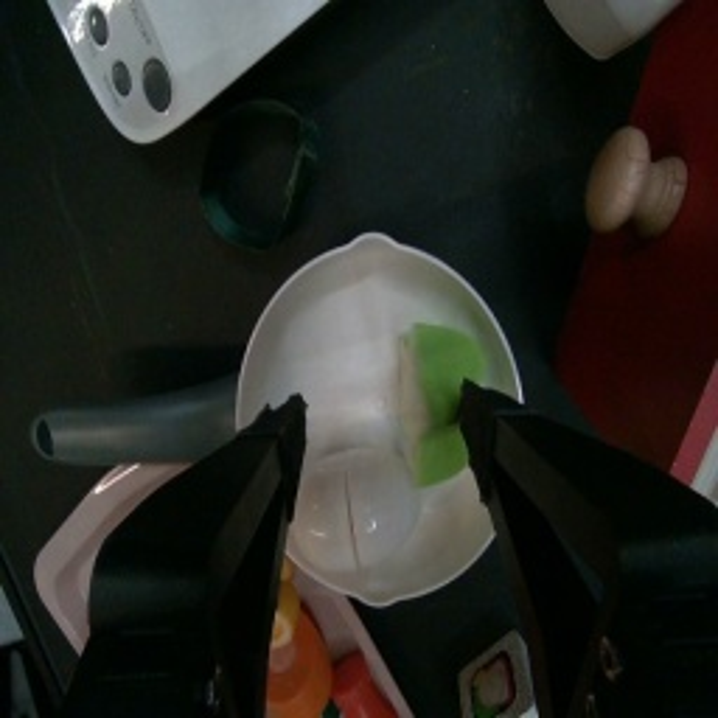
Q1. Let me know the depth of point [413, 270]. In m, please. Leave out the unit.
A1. 0.17

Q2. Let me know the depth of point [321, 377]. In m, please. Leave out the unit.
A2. 0.19

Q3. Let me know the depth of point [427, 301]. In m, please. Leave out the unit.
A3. 0.18

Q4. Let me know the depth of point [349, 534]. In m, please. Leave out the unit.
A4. 0.20

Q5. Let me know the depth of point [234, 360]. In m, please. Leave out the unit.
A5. 0.21

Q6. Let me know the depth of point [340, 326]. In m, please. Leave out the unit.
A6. 0.18

